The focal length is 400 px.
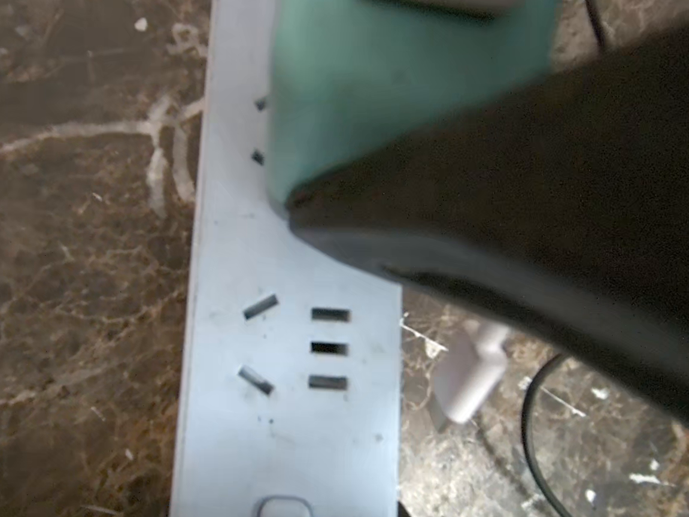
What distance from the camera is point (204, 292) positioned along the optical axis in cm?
7.9

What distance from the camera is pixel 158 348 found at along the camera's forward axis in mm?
100

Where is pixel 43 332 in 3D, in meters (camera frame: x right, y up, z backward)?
(-0.078, -0.018, -0.091)

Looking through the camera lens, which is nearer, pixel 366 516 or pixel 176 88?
pixel 366 516

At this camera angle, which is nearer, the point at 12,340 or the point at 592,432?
the point at 12,340

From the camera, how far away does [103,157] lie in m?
0.106

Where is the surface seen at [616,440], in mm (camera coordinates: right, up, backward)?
(84, -55, -142)

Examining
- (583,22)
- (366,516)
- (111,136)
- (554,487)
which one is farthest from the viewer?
(583,22)

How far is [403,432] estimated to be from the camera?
0.118 meters

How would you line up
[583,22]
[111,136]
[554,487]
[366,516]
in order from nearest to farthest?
[366,516] → [111,136] → [554,487] → [583,22]

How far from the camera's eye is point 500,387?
13.2 centimetres

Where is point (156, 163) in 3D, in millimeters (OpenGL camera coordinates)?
(-55, 26, -111)

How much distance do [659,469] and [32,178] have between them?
208 millimetres

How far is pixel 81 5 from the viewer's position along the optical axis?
11.4 cm

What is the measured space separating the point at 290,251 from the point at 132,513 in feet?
0.241

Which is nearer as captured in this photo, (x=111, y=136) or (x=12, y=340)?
(x=12, y=340)

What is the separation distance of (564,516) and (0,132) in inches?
7.55

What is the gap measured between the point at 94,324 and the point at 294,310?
5.7 centimetres

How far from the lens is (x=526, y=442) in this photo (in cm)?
13.0

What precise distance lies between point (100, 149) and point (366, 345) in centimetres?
9.0

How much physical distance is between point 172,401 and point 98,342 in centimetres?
2.4

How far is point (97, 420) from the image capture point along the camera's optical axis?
0.091 metres

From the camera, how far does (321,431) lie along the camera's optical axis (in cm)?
7.9
